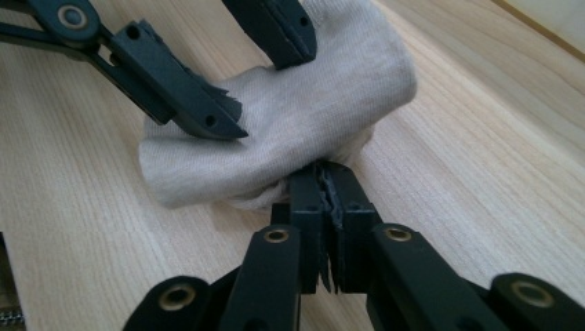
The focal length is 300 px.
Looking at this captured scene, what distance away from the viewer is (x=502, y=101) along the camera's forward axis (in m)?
0.126

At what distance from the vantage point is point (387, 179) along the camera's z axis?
0.116 meters

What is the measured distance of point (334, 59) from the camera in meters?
0.087

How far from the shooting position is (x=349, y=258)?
69 millimetres

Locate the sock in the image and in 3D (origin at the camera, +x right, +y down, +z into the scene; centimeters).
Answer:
(318, 104), at (0.8, -1.8, 8.5)

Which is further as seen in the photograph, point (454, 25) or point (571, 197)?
point (454, 25)

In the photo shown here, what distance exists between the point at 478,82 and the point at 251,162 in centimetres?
11.0

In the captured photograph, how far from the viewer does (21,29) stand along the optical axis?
65 mm

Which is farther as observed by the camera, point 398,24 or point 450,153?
point 398,24

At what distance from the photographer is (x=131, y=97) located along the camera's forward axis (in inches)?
3.21

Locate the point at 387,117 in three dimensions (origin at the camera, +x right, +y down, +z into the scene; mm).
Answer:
(41, -21, 127)

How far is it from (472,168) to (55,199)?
16.7 cm

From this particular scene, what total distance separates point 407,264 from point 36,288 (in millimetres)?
129

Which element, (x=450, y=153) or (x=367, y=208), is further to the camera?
(x=450, y=153)

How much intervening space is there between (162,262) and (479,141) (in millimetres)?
131

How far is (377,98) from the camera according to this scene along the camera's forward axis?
0.266 ft

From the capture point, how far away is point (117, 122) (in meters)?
0.135

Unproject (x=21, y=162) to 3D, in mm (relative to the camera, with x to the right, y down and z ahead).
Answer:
(-118, -2, 130)
